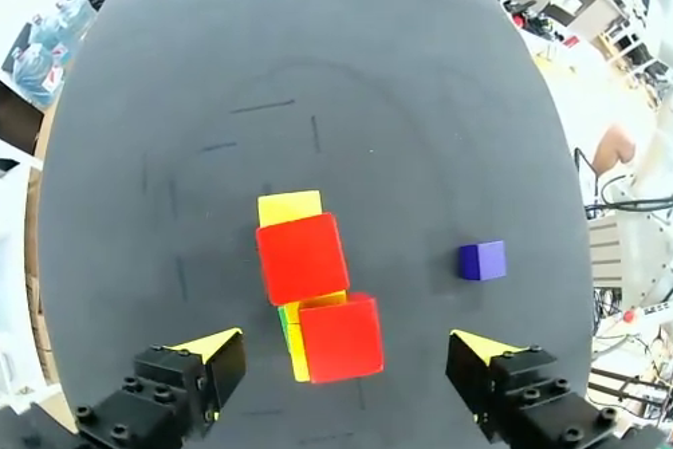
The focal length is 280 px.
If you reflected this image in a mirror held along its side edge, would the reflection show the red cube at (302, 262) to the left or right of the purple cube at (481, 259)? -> Right.
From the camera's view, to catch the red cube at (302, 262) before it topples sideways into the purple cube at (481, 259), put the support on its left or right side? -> Right.
